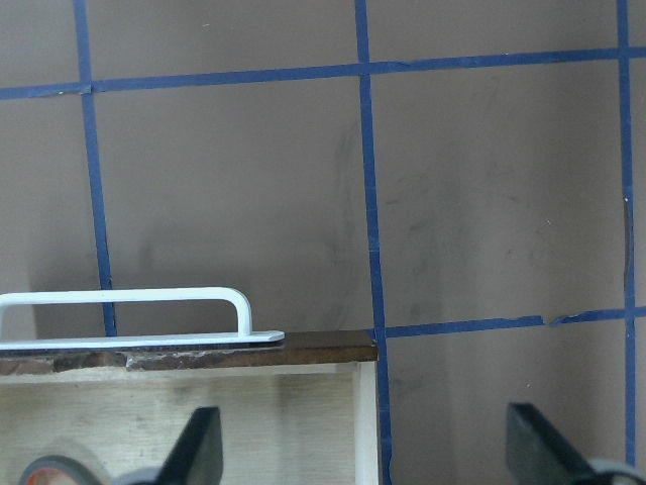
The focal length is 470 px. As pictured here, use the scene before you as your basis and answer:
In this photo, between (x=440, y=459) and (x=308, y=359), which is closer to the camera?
(x=308, y=359)

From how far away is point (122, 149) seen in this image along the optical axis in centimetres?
41.3

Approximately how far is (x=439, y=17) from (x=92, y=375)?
0.403 meters

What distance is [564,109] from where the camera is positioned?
0.425 metres

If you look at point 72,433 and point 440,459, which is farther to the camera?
point 440,459

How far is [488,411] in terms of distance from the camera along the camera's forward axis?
1.457ft

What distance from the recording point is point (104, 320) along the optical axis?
16.64 inches

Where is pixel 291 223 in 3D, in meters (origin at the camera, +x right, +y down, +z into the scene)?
(-0.034, -0.014, 0.424)

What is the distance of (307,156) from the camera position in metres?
0.420

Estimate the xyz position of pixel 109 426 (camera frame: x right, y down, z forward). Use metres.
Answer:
(-0.151, 0.129, 0.321)

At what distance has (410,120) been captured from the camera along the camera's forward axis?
421 mm

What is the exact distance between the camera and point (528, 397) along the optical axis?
445mm

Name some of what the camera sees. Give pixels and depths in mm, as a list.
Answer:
- white bar handle (132, 297): 423 mm

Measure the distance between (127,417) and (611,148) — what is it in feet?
1.521

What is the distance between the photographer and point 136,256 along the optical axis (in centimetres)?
42.0

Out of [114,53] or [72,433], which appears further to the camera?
[114,53]

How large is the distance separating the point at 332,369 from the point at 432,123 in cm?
24.7

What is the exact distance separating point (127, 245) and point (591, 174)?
429mm
